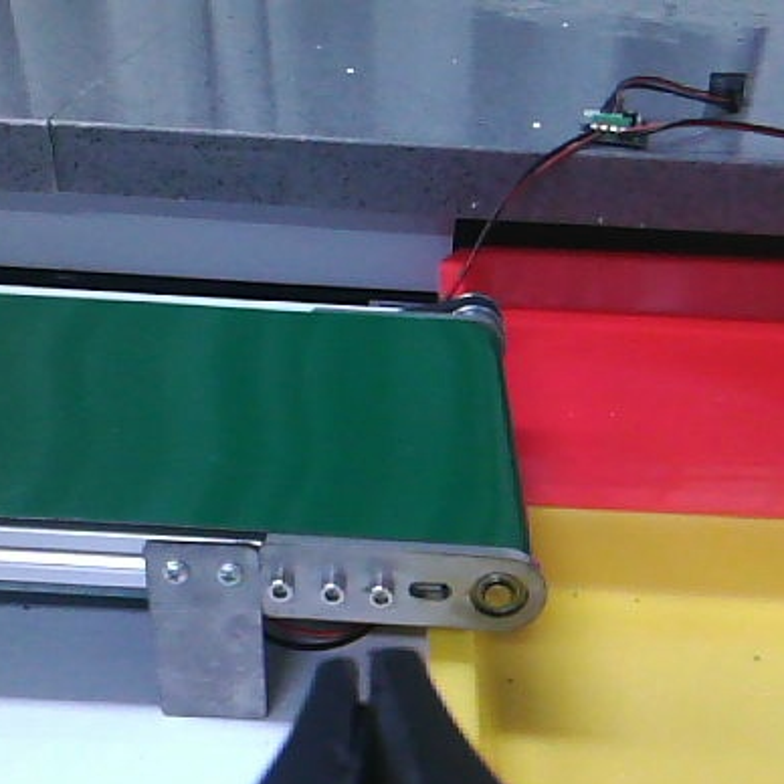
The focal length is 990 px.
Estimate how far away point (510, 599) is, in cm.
28.4
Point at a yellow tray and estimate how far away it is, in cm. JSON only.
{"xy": [730, 768], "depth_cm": 30.2}
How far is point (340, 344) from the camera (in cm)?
38.4
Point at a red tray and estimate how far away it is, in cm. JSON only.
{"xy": [730, 405], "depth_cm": 48.5}
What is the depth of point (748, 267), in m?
0.542
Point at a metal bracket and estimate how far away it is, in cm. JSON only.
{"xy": [215, 627], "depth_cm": 30.0}
